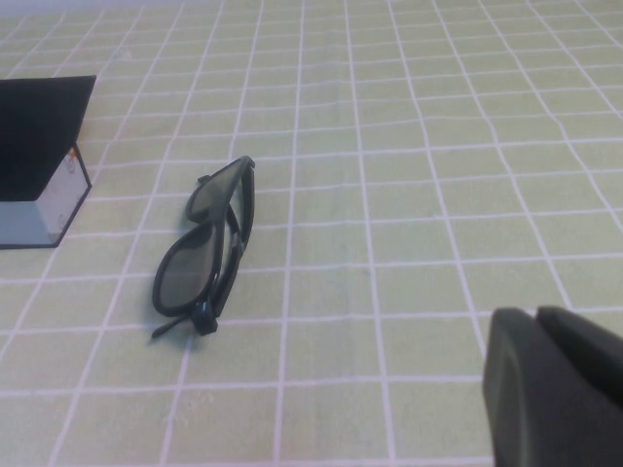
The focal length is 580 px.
1. Report the point-to-point distance between pixel (123, 134) and the case at (39, 160). Measure in metres.
0.105 m.
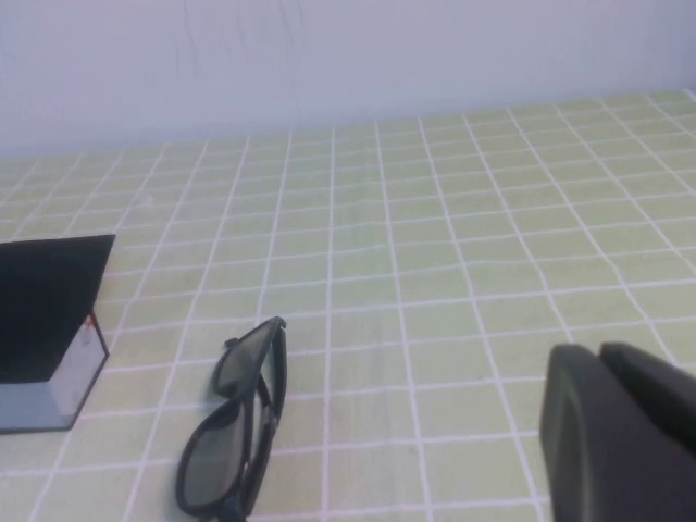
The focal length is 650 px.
2. Report the point-to-point distance between pixel (644, 97) and pixel (589, 126). Measure in metres.
0.114 m.
